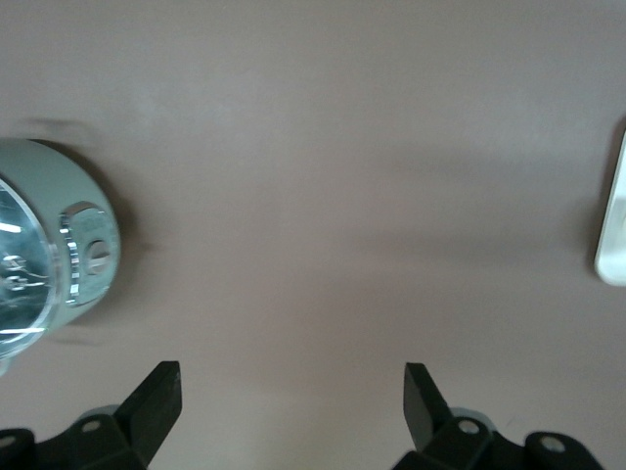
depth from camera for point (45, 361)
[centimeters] about 58.2 centimeters
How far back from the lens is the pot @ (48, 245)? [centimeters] about 38.4 centimeters
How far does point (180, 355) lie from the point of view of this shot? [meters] about 0.568 meters
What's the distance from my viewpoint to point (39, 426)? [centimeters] about 61.5 centimeters
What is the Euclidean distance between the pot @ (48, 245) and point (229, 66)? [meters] about 0.284 meters
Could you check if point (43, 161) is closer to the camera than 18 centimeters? no
